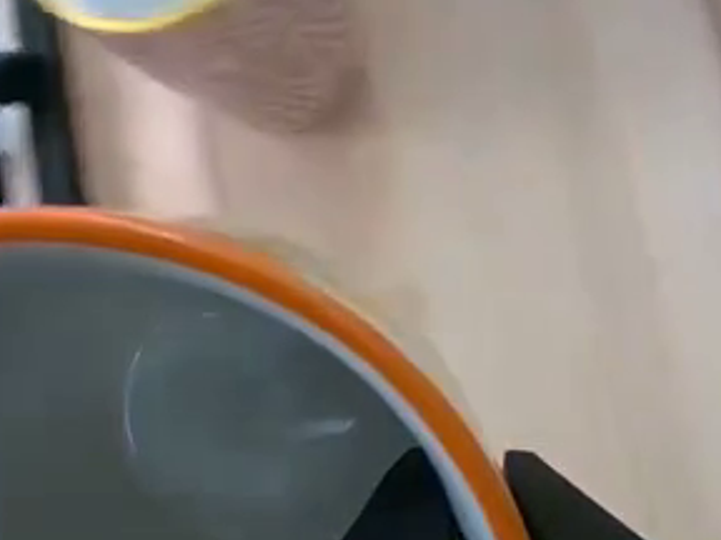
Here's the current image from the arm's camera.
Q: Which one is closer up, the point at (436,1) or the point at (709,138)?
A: The point at (709,138).
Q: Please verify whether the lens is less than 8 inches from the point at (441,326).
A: No.
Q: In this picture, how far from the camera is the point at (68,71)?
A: ~17 inches.
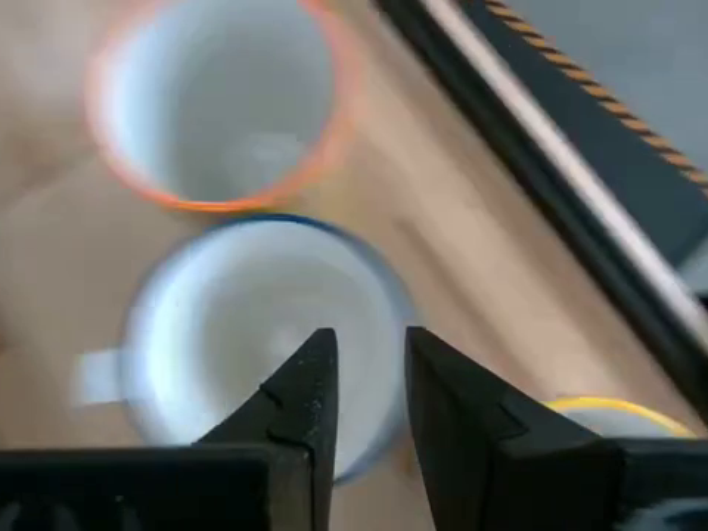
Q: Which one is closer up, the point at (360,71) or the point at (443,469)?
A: The point at (443,469).
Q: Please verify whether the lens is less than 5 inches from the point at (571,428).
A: Yes.
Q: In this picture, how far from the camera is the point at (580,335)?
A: ~12 inches.
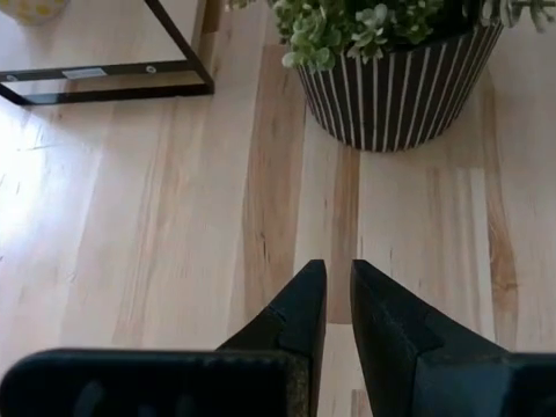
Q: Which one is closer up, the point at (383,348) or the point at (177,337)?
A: The point at (383,348).
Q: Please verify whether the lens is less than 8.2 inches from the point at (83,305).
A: No.
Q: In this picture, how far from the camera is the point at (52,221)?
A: ~13 inches.
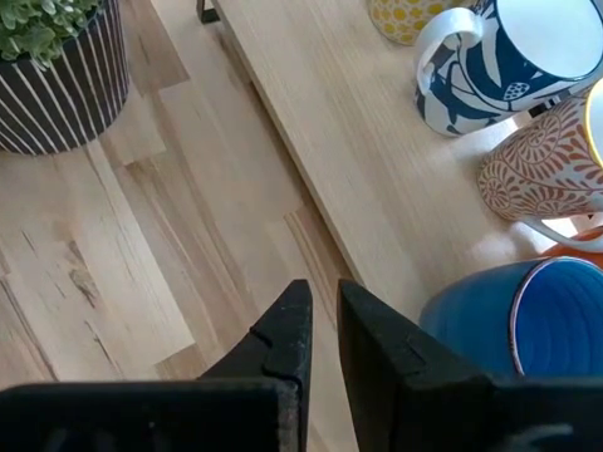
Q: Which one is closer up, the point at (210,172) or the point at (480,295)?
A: The point at (480,295).
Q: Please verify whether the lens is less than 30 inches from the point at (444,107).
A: Yes.
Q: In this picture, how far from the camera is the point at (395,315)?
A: ~3 inches.
